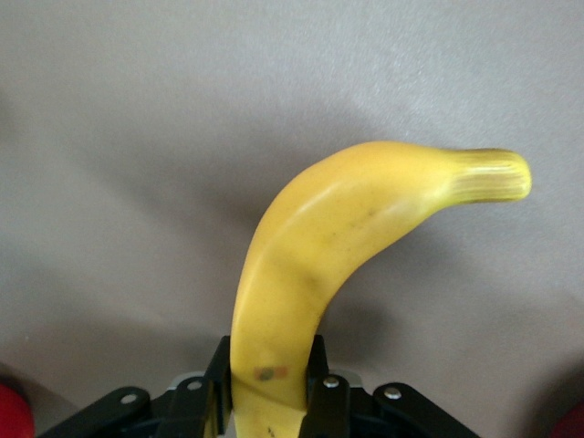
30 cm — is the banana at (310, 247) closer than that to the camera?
yes

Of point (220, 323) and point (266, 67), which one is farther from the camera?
point (220, 323)

